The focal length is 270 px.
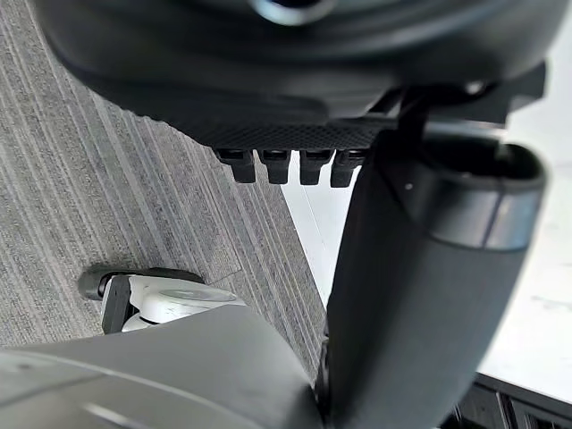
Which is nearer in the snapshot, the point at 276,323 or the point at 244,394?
the point at 244,394

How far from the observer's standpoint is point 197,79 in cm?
4.6

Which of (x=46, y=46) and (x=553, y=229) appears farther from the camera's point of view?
(x=46, y=46)

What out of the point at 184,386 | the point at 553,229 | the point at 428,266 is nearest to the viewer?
the point at 428,266

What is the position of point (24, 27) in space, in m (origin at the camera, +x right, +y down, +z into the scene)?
(-0.464, -0.338, 0.425)

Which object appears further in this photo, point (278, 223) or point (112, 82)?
point (278, 223)

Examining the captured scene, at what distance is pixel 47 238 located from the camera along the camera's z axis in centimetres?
42.4

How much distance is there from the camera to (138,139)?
493 mm

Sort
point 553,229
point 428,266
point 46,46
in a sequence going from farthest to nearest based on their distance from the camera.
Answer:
point 46,46
point 553,229
point 428,266

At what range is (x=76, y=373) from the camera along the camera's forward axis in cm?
6.2

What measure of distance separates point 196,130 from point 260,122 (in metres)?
0.022

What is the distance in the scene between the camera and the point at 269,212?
598 millimetres

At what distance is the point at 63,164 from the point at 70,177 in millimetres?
22

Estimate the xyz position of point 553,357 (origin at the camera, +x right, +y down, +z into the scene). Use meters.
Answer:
(0.257, 0.132, 0.263)

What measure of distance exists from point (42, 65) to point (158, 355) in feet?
2.057

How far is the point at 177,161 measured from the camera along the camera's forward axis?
51.9 cm

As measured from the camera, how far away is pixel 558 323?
0.249 metres

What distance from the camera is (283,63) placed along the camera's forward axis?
0.141ft

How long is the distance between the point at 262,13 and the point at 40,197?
56.5cm

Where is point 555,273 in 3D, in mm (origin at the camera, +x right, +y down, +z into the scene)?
(232, 43, 238)

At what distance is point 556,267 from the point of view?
23.6cm

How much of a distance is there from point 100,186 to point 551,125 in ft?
1.970
